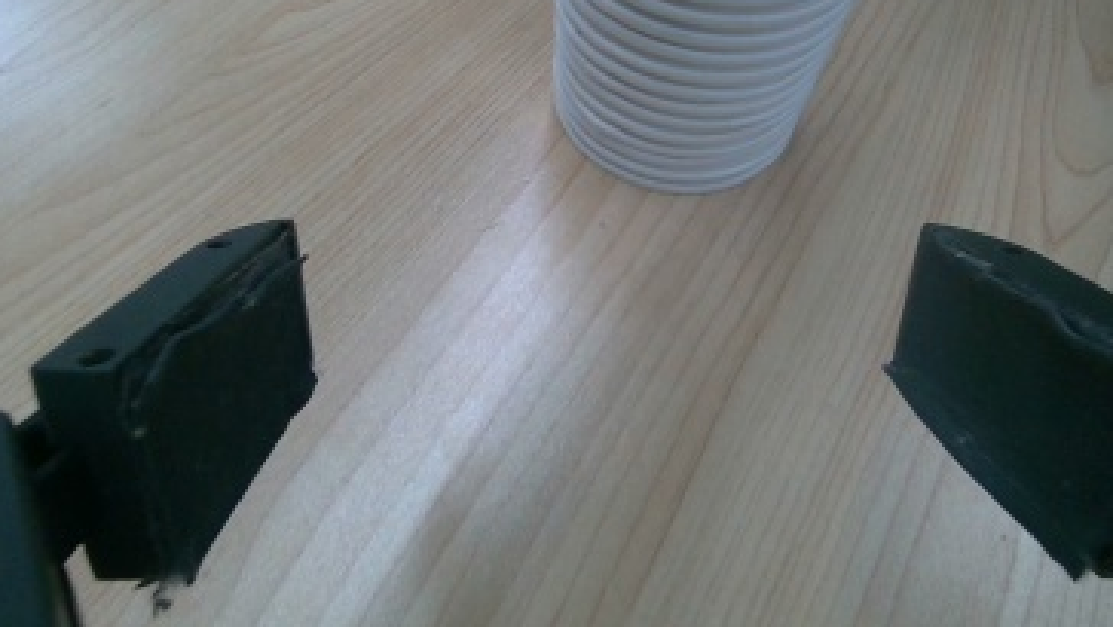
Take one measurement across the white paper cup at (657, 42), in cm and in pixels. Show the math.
Actual size ~ 6.7 cm
Endpoints: (558, 42), (833, 42)
Size in the image = 833 - 558 = 275 px
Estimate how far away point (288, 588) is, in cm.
13.5
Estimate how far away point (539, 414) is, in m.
0.154
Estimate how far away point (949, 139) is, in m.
0.197
